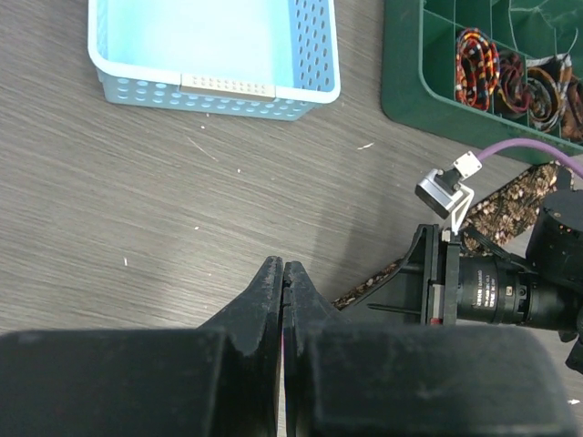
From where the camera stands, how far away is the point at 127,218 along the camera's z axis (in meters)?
0.350

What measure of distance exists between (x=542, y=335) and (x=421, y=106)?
13.83 inches

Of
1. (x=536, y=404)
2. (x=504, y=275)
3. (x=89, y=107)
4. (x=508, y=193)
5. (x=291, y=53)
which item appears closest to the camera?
(x=536, y=404)

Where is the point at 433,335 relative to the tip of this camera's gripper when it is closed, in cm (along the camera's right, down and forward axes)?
(1.6, -0.9, -11.5)

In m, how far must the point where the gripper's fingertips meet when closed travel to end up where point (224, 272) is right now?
0.236

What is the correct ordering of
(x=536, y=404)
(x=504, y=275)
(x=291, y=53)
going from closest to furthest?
(x=536, y=404) → (x=504, y=275) → (x=291, y=53)

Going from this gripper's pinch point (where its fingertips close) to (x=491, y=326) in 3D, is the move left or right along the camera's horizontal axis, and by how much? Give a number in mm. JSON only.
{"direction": "right", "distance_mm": 22}

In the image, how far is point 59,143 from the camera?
1.109 ft

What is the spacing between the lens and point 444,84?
1.482ft

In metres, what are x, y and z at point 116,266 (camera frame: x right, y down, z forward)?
(-0.153, 0.042, 0.340)

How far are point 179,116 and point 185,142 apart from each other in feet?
0.088

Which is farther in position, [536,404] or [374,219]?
[374,219]

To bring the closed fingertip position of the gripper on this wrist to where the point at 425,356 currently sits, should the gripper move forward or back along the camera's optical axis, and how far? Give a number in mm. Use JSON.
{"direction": "back", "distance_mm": 117}

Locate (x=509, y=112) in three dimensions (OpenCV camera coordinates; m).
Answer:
(0.257, -0.125, 0.464)

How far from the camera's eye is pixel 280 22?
1.443 ft

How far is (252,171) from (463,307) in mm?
232

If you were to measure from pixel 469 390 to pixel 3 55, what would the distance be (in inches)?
16.79

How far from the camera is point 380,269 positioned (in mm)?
444

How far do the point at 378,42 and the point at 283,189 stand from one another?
0.787ft

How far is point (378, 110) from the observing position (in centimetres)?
47.9

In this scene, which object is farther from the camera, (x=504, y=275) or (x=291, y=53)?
(x=291, y=53)

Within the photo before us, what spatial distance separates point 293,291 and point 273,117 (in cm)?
32.9

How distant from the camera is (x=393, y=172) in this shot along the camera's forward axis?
47.2cm

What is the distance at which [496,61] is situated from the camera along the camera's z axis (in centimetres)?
45.8

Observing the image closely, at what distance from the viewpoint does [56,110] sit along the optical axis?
1.119 feet

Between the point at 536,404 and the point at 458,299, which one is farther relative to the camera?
the point at 458,299

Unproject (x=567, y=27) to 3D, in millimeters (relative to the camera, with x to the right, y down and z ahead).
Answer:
(395, -274, 564)
